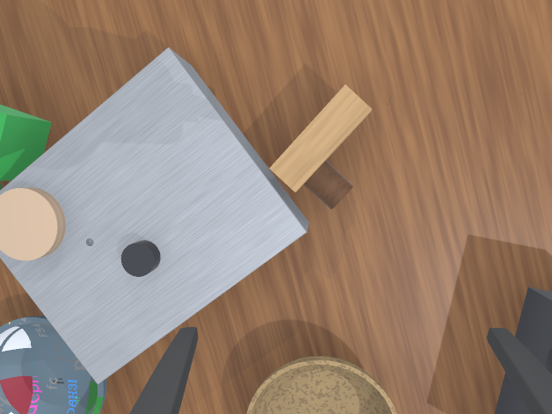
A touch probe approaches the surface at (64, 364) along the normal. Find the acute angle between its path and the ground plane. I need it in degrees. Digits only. 90
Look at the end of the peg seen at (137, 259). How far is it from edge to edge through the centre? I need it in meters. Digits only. 0.02
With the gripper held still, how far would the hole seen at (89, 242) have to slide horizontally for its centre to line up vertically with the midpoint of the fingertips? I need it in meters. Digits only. 0.16
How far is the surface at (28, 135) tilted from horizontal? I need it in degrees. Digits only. 90
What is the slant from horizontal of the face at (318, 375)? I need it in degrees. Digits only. 0
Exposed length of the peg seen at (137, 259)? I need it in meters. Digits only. 0.01
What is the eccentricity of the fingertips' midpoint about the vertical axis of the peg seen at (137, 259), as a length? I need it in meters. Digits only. 0.12
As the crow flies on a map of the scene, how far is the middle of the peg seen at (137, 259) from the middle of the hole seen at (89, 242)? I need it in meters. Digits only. 0.04
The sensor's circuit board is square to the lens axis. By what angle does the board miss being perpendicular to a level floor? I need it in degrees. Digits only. 82
